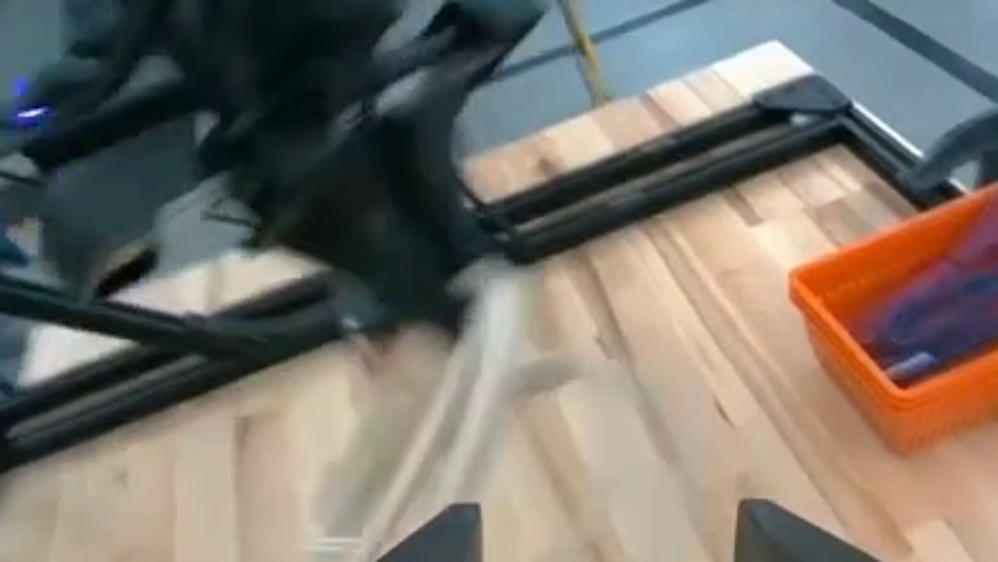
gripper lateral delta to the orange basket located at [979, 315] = 23 centimetres right.
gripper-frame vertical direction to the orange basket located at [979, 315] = Down.
